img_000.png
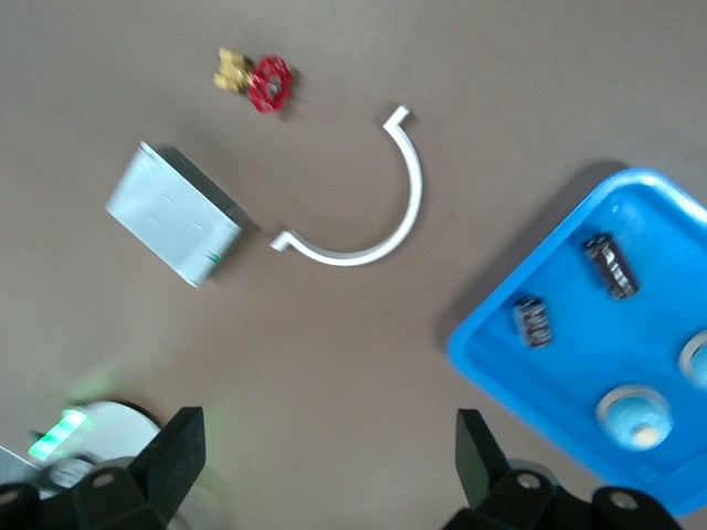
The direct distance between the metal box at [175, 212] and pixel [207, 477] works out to 0.422m.
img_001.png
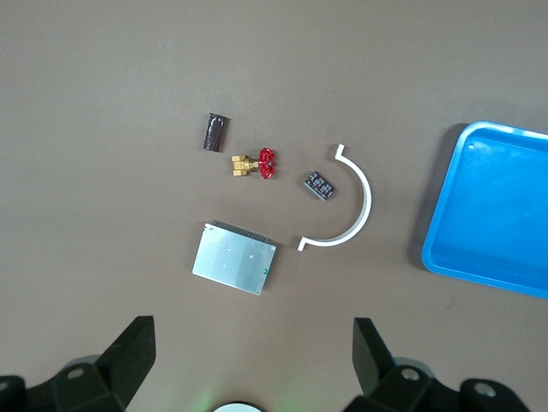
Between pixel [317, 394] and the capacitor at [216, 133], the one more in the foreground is the capacitor at [216, 133].
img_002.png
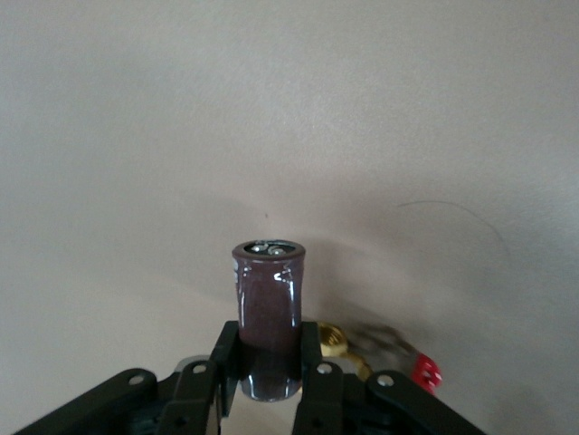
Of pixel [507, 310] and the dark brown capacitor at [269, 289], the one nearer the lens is the dark brown capacitor at [269, 289].
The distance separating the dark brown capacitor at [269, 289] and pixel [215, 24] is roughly 0.151m.
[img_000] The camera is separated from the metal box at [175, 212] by 0.459m.
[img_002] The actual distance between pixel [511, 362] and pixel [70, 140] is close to 0.296m.
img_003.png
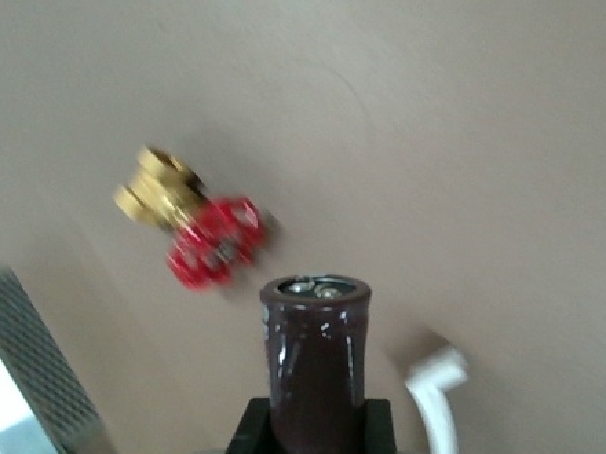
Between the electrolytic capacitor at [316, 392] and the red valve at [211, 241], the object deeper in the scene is the red valve.
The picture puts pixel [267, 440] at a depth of 0.148m.
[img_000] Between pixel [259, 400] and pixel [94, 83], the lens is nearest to pixel [94, 83].
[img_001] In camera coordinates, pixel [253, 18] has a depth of 0.557m.
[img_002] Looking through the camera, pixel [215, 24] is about 0.193m away.
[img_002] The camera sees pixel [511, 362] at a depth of 0.189m.
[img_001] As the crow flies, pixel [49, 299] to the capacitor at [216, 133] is 0.487m.
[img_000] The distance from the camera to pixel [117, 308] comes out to 0.568m.
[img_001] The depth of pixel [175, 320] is 0.669m.
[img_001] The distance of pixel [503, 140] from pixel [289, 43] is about 0.393m.
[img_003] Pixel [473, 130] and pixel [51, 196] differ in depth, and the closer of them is pixel [473, 130].
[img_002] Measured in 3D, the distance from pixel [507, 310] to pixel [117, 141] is 0.247m.
